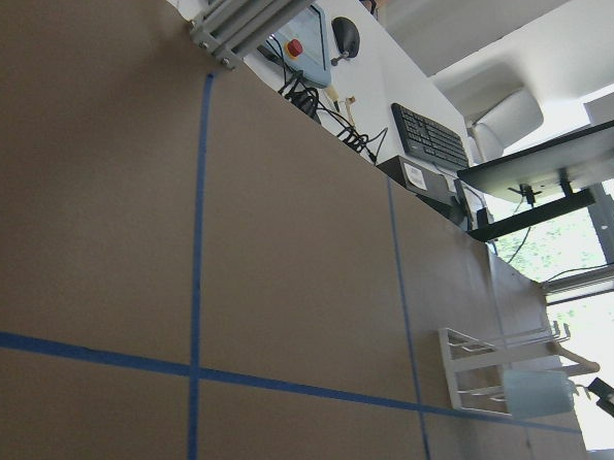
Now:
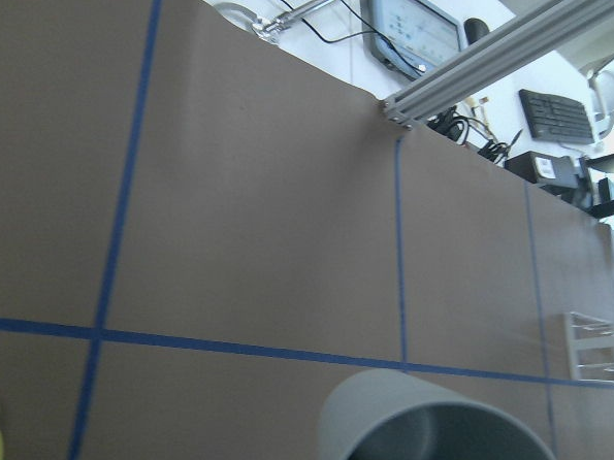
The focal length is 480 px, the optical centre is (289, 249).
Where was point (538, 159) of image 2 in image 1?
[407, 165]
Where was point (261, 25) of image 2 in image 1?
out of view
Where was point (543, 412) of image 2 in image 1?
[413, 449]
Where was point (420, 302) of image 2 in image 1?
[228, 286]
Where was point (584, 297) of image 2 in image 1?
[462, 314]
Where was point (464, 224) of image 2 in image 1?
[307, 202]
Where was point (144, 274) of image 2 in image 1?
out of view
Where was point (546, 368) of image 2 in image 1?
[418, 392]
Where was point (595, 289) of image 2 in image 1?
[475, 307]
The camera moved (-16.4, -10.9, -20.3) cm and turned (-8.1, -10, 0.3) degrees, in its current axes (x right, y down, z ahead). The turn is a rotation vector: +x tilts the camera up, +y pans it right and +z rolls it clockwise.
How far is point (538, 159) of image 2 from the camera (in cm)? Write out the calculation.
Match in image 1: (407, 165)
Lens distortion: small
Without the rotation = (407, 165) rotated by (8.1, 10, -0.3) degrees = (507, 84)
Disparity in y = 84 - 159 = -75 px
Pixels from centre = 84 - 249 = -165 px
Depth = (focal length × move down - pixels from centre × move ahead) / disparity = (480 × (-10.9) - (-165) × (-20.3)) / (-75) = (-5232 - 3349.5) / (-75) = -8581.5 / (-75) = 114.4 cm
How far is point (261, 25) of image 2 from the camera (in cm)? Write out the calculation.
Match in image 1: out of view, so can't triangulate
Depth ≈ 76.4 cm
